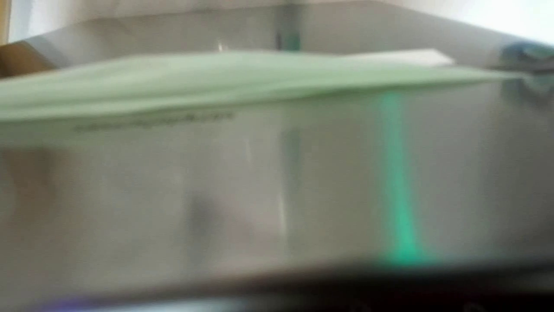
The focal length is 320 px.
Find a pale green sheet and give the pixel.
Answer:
(243, 76)

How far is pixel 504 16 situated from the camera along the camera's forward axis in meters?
0.218

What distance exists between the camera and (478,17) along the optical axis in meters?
0.218

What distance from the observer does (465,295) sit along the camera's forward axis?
0.239ft
